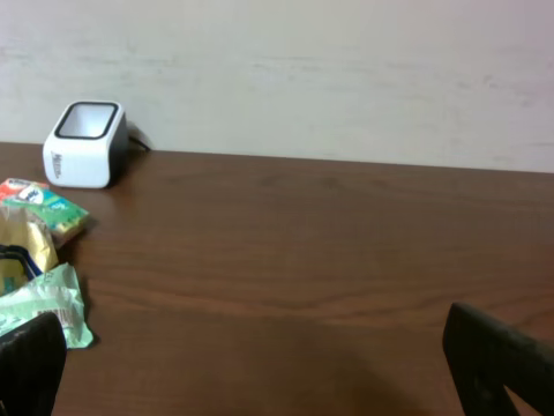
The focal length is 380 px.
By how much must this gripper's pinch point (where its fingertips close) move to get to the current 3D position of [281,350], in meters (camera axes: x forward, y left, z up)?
(0.194, -0.011, -0.075)

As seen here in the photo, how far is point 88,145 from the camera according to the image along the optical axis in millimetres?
455

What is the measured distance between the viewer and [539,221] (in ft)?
1.585

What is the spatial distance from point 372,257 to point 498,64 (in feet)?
1.146

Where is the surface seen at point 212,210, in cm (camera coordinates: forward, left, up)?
(45.4, 7.9, -0.4)

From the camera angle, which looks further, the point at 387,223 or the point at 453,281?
the point at 387,223

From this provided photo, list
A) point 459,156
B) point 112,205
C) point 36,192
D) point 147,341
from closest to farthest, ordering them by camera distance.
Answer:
1. point 147,341
2. point 36,192
3. point 112,205
4. point 459,156

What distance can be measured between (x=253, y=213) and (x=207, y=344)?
0.199 meters

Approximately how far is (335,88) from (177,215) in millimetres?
295

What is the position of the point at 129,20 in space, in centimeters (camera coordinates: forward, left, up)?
(50.5, 20.6, 26.3)

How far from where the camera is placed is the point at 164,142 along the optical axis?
59.5 centimetres

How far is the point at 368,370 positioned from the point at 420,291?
0.110 m

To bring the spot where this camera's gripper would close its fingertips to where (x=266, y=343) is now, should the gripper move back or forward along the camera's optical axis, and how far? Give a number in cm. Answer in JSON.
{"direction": "forward", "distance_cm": 19.8}

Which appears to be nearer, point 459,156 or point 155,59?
point 155,59

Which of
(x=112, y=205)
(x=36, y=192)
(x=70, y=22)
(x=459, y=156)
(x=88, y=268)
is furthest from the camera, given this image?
(x=459, y=156)

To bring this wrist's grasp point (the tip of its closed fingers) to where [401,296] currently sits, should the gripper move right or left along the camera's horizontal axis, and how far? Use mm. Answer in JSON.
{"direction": "right", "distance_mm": 120}

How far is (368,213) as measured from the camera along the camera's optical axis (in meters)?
0.472

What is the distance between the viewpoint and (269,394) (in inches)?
10.10

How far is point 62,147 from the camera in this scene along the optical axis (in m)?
0.451

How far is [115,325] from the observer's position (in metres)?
0.295

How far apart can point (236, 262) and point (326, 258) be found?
93mm

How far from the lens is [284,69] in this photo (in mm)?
539

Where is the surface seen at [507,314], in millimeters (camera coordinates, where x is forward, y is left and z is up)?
(340, -199, -93)

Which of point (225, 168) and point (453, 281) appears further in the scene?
point (225, 168)

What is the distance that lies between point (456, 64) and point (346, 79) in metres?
0.149

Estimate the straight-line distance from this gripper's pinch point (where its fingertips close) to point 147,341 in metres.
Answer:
0.223

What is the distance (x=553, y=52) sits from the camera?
530 mm
